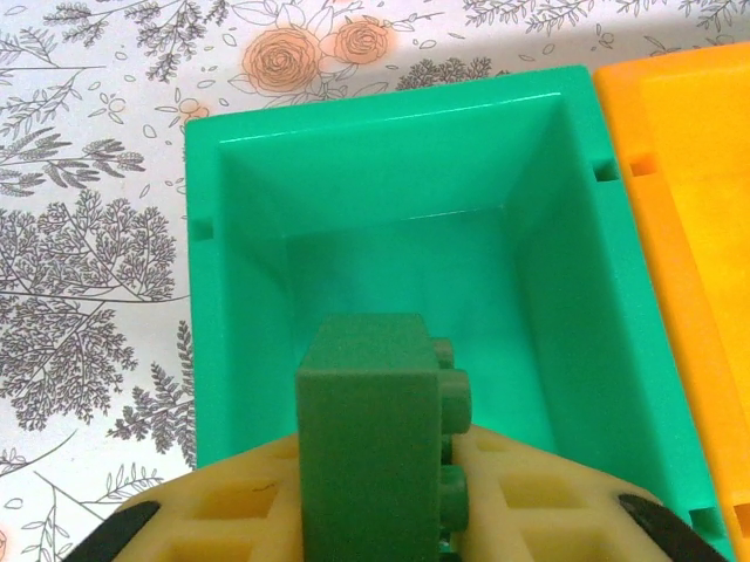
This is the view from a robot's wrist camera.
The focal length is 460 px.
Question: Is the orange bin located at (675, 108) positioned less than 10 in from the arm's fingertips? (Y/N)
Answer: Y.

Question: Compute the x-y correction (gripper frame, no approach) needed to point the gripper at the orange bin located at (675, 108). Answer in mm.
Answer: 90 to the right / 59 up

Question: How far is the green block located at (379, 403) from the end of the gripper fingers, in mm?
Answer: 35

